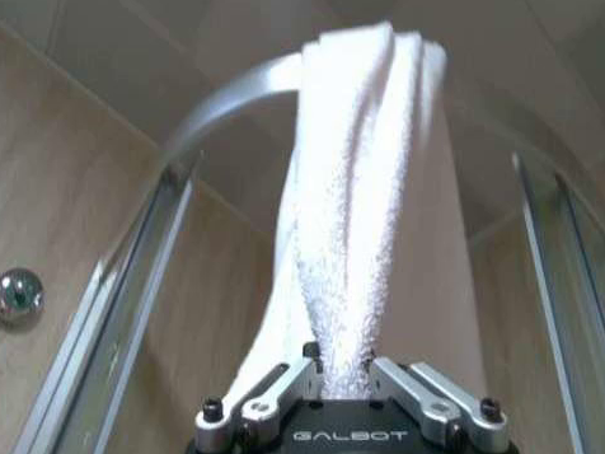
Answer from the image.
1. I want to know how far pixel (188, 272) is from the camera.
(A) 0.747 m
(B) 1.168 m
(B) 1.168 m
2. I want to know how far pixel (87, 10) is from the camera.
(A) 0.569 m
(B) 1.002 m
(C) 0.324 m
(B) 1.002 m
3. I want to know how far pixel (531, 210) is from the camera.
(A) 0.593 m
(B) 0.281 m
(A) 0.593 m
